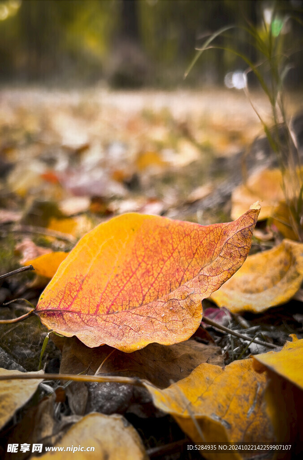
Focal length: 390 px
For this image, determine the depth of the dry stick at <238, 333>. 15.3 cm
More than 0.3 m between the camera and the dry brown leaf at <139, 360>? nope
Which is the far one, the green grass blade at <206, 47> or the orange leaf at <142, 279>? the green grass blade
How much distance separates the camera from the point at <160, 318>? 13.5 cm
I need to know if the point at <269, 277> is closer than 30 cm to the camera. yep
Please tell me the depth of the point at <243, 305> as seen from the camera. 16.8 cm
